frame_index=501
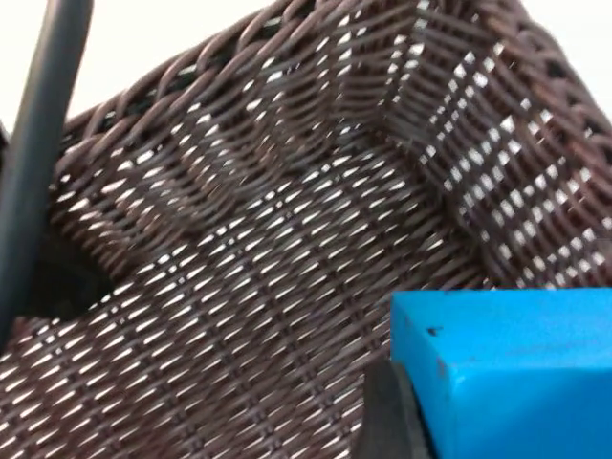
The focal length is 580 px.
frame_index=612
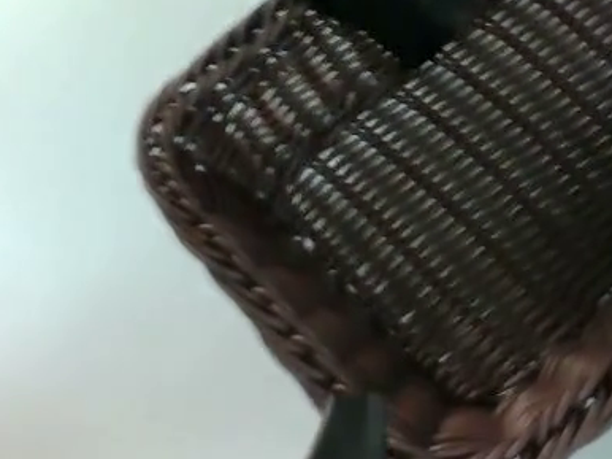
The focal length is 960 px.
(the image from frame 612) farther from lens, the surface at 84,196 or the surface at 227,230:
The surface at 84,196
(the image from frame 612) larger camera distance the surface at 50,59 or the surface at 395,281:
The surface at 50,59
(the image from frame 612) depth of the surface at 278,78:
16.3 inches
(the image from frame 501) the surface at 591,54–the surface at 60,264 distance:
13.4 inches
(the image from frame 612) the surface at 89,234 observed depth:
17.6 inches
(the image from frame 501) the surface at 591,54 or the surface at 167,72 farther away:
The surface at 591,54
